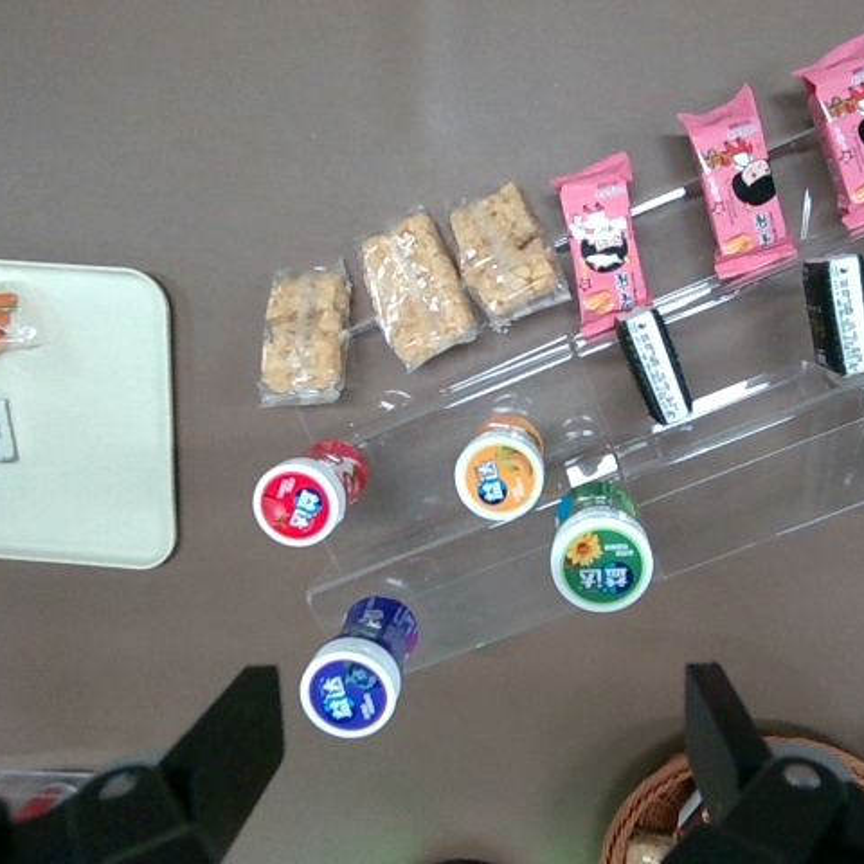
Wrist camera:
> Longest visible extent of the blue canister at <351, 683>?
90 millimeters.
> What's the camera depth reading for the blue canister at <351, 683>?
390 millimeters.
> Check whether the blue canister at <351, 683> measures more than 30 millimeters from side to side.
Yes.
